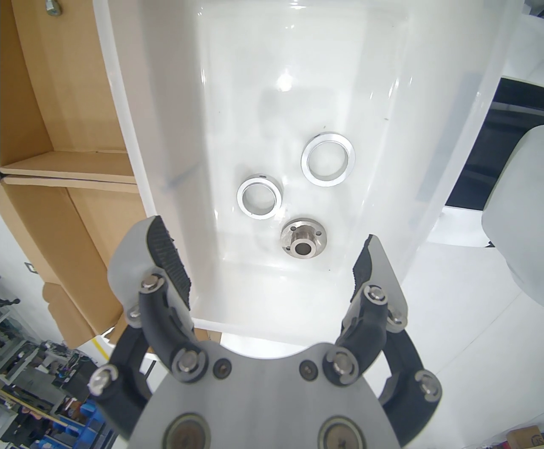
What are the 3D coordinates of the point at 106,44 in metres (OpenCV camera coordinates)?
(-0.085, -0.097, 0.097)

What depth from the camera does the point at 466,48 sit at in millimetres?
92

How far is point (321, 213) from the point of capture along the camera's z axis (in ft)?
0.758

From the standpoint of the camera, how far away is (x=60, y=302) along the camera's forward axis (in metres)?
0.428

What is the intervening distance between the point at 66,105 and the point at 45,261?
214 millimetres

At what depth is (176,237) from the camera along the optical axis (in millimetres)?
181

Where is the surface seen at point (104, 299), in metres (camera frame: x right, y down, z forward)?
(-0.296, 0.133, 0.358)

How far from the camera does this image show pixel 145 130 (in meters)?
0.128

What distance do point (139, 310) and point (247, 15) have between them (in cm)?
21.6

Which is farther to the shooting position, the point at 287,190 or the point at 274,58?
the point at 287,190

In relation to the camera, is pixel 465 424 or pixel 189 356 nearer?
pixel 189 356

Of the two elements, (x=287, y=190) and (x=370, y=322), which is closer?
(x=370, y=322)

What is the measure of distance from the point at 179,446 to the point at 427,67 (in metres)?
0.257

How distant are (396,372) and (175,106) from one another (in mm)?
206

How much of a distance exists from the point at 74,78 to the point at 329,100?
26.4cm

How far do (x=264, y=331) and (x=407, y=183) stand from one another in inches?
7.52

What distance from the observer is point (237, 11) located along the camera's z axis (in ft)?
0.491

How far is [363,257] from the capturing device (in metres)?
0.107

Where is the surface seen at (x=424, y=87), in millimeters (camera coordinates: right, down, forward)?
(129, -113, 154)

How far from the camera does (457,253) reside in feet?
3.264

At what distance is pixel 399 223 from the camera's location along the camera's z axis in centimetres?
16.2

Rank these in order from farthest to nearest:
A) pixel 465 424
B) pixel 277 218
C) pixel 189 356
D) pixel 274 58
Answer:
1. pixel 465 424
2. pixel 277 218
3. pixel 274 58
4. pixel 189 356

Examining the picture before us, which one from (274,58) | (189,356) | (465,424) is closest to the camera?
(189,356)
